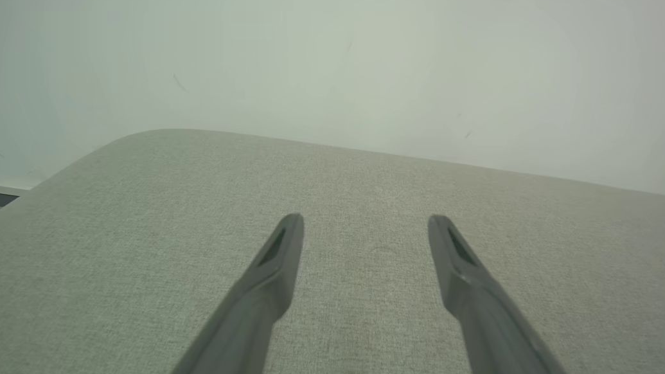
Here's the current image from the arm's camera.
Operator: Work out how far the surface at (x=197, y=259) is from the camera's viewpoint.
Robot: Around 24 centimetres
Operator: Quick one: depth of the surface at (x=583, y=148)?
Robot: Around 63 centimetres
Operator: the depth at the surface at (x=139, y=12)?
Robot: Around 59 centimetres
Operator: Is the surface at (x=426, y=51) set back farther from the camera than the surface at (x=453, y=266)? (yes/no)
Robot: Yes
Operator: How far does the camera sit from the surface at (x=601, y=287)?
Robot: Around 24 centimetres
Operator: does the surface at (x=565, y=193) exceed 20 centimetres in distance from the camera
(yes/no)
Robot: Yes
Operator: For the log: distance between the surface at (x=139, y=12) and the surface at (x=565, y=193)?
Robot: Around 76 centimetres
